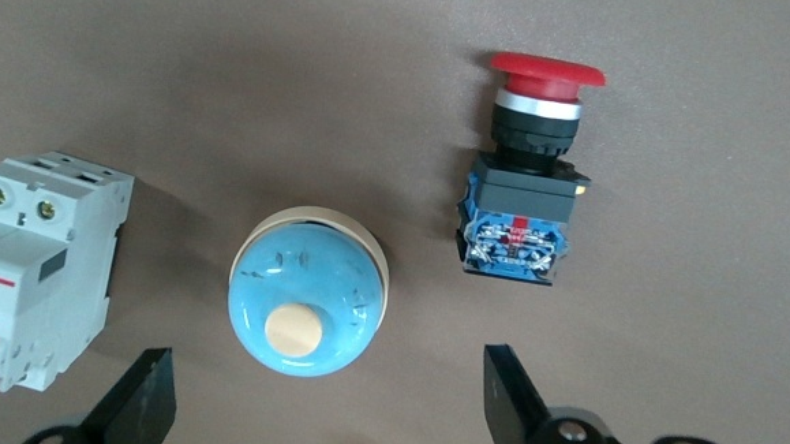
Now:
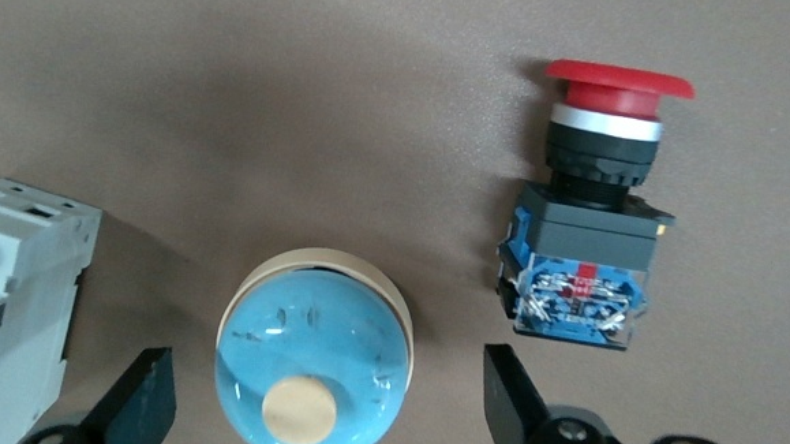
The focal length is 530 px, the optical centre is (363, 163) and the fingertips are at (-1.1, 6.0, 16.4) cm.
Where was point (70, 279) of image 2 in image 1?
[111, 232]
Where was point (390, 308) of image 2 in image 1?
[367, 253]
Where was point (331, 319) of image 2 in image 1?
[318, 261]
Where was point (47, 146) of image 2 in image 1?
[87, 124]
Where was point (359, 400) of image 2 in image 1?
[340, 323]
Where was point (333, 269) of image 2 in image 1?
[321, 223]
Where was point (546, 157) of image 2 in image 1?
[491, 132]
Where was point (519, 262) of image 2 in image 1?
[469, 217]
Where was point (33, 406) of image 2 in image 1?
[86, 331]
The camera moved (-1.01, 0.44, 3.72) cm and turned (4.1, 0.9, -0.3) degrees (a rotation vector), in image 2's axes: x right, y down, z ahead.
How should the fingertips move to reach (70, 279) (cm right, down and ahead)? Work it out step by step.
Same point in image 1: (111, 232)
Lens distortion: small
With the camera's turn undone = (111, 232) rotated by (-4.1, -0.9, 0.3) degrees = (97, 270)
Parallax in x = 97 - 70 = 27 px
Pixels from centre = 97 - 363 = -266 px
Depth = (focal length * move right - pixels from centre * move ahead) / parallax = (530 * (-1.01) - (-266) * 3.72) / 27 = (-535.3 - (-989.52)) / 27 = 454.22 / 27 = 16.8 cm
Right of the camera = (x - centre x) * depth / focal length = (70 - 363) * 16.8 / 530 = -9.3 cm
Down from the camera = (y - centre y) * depth / focal length = (279 - 163) * 16.8 / 530 = 3.7 cm
Offset = (right, down, depth) - fingertips = (-9.3, 3.7, 16.8) - (-1.1, 6.0, 16.4) = (-8.2, -2.3, 0.4) cm
Between the fingers? no
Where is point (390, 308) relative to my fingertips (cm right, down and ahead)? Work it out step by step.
Same point in image 1: (367, 253)
Lens distortion: small
With the camera's turn undone = (367, 253) rotated by (-4.1, -0.9, 0.3) degrees = (358, 293)
Parallax in x = 358 - 390 = -32 px
Pixels from centre = 358 - 363 = -5 px
Depth = (focal length * move right - pixels from centre * move ahead) / parallax = (530 * (-1.01) - (-5) * 3.72) / (-32) = (-535.3 - (-18.6)) / (-32) = -516.7 / (-32) = 16.1 cm
Right of the camera = (x - centre x) * depth / focal length = (390 - 363) * 16.1 / 530 = 0.8 cm
Down from the camera = (y - centre y) * depth / focal length = (308 - 163) * 16.1 / 530 = 4.4 cm
Offset = (right, down, depth) - fingertips = (0.8, 4.4, 16.1) - (-1.1, 6.0, 16.4) = (1.9, -1.6, -0.3) cm
Between the fingers? maybe
